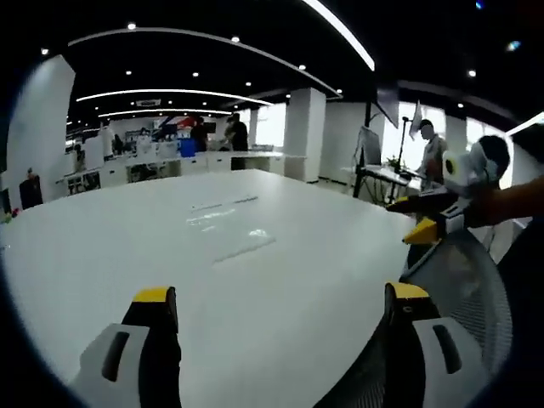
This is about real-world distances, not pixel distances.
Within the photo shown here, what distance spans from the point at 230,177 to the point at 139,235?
2.538ft

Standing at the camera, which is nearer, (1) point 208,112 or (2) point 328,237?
(2) point 328,237

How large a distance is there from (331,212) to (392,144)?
4.157 metres

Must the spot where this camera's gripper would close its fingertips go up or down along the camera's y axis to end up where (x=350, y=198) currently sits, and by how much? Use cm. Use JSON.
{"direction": "up", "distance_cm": 8.3}

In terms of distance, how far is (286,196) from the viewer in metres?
0.782

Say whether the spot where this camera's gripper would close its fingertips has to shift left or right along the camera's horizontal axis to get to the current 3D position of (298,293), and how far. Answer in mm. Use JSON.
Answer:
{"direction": "right", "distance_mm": 37}

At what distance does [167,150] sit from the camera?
2131mm

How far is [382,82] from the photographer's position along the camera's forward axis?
645mm

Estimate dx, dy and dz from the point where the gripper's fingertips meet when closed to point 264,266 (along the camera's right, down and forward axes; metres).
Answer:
(-0.022, 0.067, 0.208)

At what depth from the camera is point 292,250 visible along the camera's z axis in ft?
1.293

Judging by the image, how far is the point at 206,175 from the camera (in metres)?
1.085

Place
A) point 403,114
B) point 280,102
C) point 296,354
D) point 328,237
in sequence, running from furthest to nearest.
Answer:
point 280,102
point 403,114
point 328,237
point 296,354

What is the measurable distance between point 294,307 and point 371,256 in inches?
9.70

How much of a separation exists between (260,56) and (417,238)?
4.150 m

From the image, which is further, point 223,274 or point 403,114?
point 403,114

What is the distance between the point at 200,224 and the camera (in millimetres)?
463

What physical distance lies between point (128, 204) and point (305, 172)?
4.385 meters

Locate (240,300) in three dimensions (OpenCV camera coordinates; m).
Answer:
(-0.057, 0.146, 0.245)

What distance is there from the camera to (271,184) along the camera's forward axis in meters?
0.977

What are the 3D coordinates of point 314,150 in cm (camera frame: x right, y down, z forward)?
(100.7, -148.1, 465.6)

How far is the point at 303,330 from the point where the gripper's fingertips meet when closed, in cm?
14.6

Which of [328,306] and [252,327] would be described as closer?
[252,327]

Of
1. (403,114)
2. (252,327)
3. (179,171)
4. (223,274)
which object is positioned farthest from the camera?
(403,114)

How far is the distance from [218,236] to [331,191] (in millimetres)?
699

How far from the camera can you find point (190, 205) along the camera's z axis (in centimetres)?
58.7

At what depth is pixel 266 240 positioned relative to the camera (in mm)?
426

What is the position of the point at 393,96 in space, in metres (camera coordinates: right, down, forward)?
(0.756, -0.705, 0.835)
